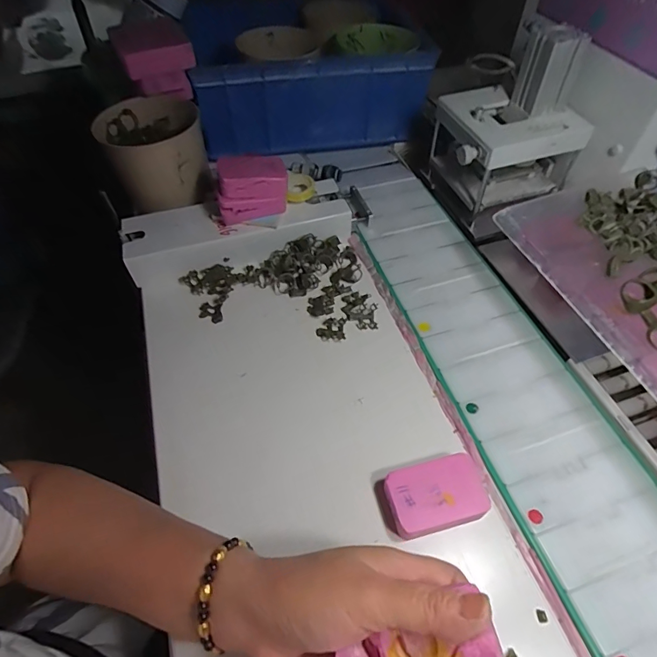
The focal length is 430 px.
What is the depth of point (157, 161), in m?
0.473
